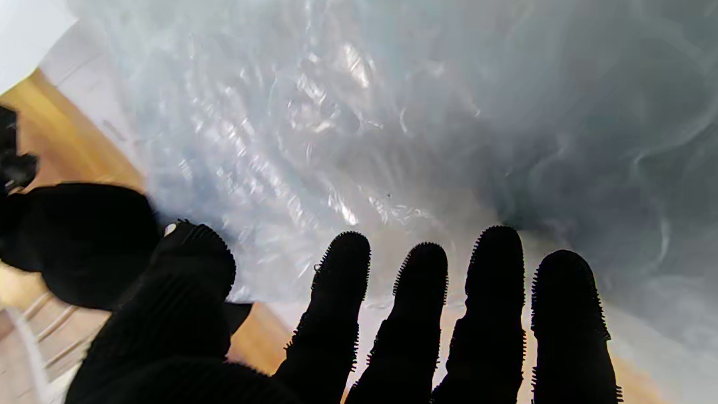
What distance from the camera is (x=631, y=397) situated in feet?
0.49

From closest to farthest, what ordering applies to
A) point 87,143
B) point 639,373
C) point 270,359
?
point 639,373, point 270,359, point 87,143

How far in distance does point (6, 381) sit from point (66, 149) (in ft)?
1.56

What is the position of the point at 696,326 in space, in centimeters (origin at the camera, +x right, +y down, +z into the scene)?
(9.8, 3.6, 9.8)

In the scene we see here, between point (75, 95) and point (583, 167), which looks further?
point (75, 95)

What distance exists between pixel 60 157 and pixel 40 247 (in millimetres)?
796

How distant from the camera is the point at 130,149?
821 millimetres

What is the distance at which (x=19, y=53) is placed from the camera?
0.86 metres

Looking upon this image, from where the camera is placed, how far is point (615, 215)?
97mm

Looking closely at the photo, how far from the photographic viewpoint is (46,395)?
1.786 ft

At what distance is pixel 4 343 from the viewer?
63.0cm

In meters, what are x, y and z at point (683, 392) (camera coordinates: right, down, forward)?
(0.119, 0.069, 0.122)

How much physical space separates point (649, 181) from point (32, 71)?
1.20 meters

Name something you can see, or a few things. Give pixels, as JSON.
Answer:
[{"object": "film", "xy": [425, 107]}]

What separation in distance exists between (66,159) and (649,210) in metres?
1.02

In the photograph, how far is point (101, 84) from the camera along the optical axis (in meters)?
0.87

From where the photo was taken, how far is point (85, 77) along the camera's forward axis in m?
0.88

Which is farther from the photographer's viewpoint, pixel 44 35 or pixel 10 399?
pixel 44 35
